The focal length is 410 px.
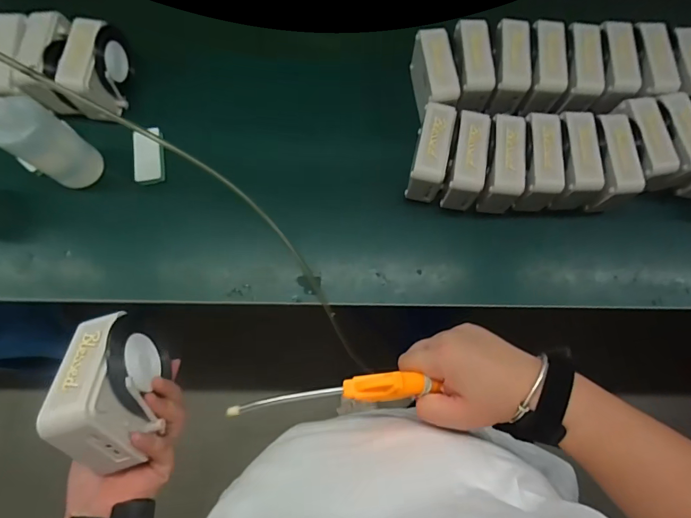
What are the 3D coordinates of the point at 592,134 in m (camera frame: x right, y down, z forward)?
(0.358, -0.180, 0.573)

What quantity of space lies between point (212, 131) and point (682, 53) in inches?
29.77

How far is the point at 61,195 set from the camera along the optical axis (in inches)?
26.62

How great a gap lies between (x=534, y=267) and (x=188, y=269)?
1.785 ft

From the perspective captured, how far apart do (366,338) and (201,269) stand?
11.09 inches

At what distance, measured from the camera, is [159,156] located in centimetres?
66.9

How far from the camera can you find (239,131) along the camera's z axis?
0.729m

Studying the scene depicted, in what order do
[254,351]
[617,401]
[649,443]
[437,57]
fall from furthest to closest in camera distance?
[254,351] → [437,57] → [617,401] → [649,443]

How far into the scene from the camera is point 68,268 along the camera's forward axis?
25.87 inches

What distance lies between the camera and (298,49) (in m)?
0.734

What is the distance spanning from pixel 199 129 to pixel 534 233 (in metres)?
0.582

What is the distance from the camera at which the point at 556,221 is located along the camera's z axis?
641 millimetres

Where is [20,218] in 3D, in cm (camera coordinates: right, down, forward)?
(-50.7, -6.4, 68.0)

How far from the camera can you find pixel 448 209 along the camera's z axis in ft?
2.134

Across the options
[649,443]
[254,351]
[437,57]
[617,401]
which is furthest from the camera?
[254,351]

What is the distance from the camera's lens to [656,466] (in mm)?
277

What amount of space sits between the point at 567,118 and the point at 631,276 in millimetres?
266

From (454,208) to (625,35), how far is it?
1.235 ft

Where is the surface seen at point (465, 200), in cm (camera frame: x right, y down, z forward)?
(18.4, -8.9, 61.7)

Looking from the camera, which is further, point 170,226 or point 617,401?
point 170,226

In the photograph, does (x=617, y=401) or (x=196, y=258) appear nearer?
(x=617, y=401)

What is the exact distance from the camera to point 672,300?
0.612m

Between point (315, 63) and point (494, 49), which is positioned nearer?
point (494, 49)
